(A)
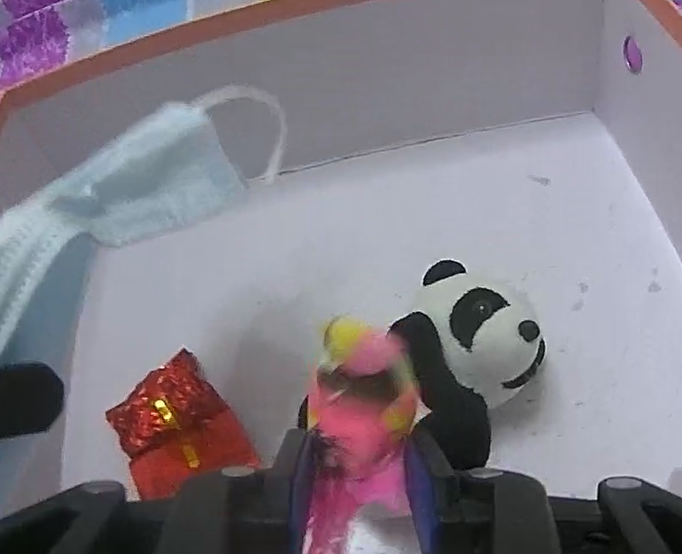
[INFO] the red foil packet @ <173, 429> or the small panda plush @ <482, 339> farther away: the red foil packet
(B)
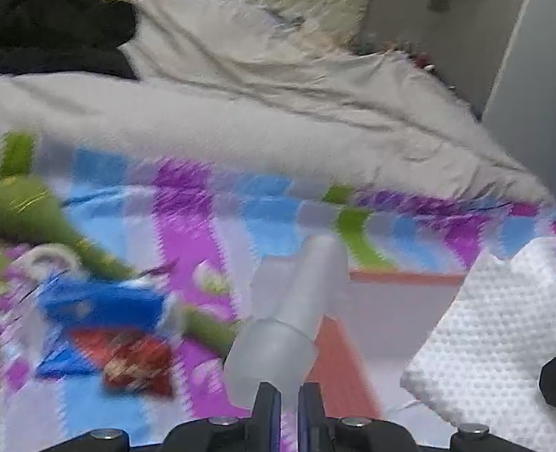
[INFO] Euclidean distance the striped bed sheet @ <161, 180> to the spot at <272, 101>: 40.4 centimeters
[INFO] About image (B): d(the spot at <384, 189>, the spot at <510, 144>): 158.5 centimeters
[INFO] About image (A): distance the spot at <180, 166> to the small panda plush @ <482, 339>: 12.2 centimeters
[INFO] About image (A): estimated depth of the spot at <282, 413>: 29.0 centimeters
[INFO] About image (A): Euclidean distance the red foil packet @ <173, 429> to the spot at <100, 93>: 18.1 centimeters
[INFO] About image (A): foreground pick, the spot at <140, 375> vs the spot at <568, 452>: the spot at <568, 452>
